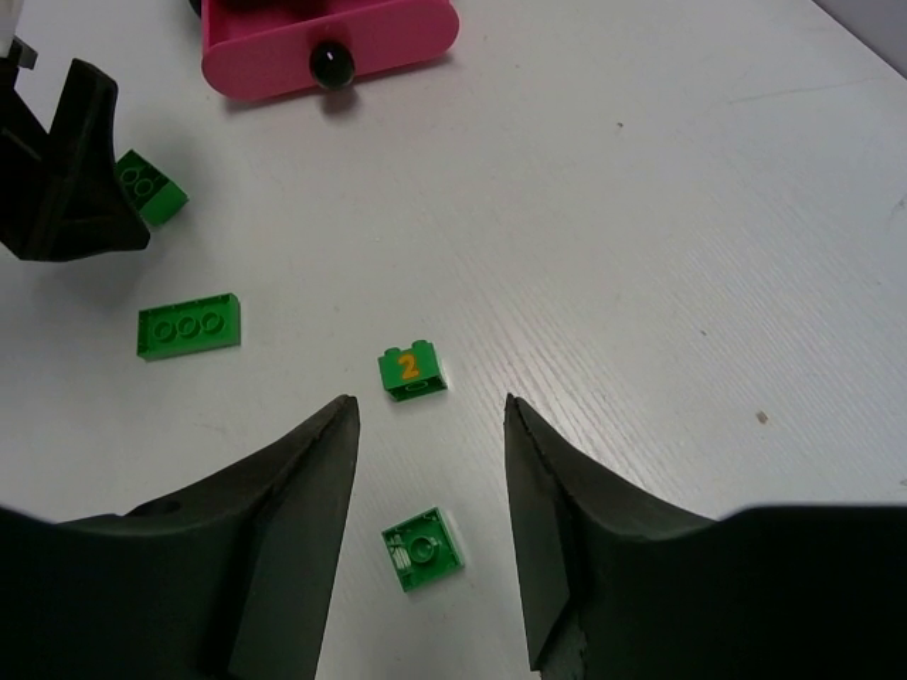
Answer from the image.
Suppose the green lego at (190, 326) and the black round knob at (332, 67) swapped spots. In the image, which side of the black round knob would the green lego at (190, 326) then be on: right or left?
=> right
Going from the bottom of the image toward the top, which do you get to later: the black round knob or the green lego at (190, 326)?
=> the black round knob
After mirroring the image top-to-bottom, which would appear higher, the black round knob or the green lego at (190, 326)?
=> the green lego
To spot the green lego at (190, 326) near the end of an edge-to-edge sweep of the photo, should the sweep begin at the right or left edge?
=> right
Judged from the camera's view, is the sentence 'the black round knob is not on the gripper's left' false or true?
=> false
